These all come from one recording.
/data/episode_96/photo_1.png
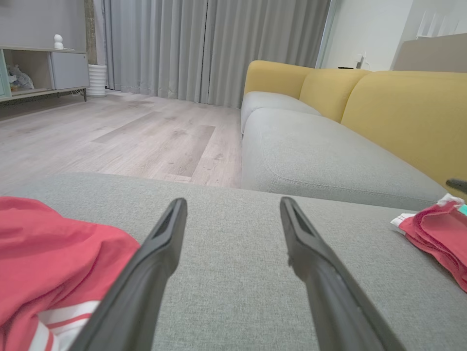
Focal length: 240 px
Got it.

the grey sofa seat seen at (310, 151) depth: 0.72 metres
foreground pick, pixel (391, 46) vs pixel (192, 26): Pixel (391, 46)
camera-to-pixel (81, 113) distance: 2.09 metres
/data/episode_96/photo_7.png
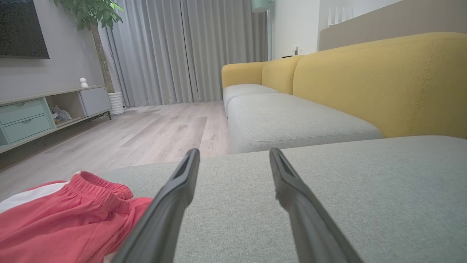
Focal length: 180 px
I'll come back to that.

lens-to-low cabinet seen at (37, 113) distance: 1.50 metres
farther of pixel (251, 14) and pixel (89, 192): Pixel (251, 14)
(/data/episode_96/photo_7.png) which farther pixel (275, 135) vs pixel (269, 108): Pixel (269, 108)
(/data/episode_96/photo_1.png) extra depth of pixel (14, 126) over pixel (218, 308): 1.39 metres
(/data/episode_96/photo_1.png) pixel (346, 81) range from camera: 1.57 metres
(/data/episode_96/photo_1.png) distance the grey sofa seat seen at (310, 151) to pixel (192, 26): 3.18 metres
